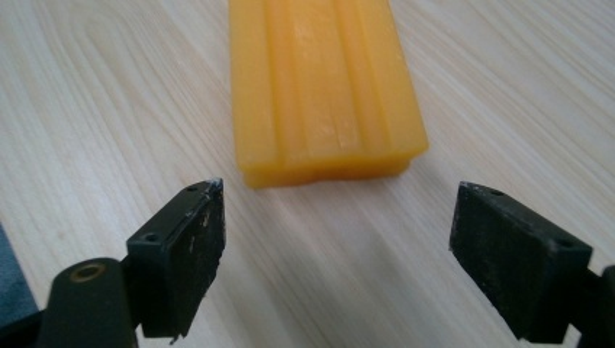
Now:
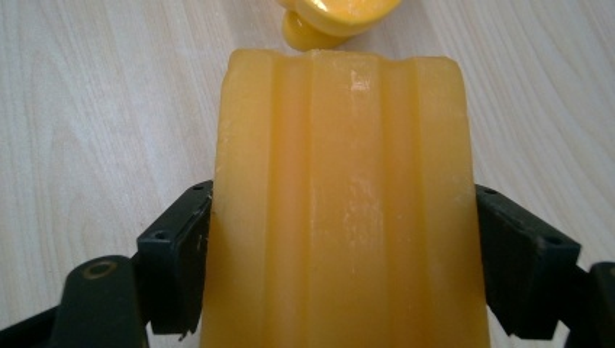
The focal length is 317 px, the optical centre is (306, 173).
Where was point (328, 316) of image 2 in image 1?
out of view
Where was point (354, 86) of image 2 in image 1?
out of view
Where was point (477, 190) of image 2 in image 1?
on the gripper
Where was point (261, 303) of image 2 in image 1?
out of view
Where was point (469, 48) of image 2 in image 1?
out of view
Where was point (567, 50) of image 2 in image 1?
out of view
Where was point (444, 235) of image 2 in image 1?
out of view
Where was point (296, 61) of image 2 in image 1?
out of view
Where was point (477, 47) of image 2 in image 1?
out of view
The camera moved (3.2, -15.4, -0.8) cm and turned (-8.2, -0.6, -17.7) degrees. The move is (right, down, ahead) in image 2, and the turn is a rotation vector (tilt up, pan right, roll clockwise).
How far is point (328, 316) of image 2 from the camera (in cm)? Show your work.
Same point in image 1: out of view, so can't triangulate
Depth ≈ 7.2 cm
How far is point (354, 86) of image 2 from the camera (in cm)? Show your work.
Same point in image 1: out of view, so can't triangulate
Depth ≈ 8.4 cm
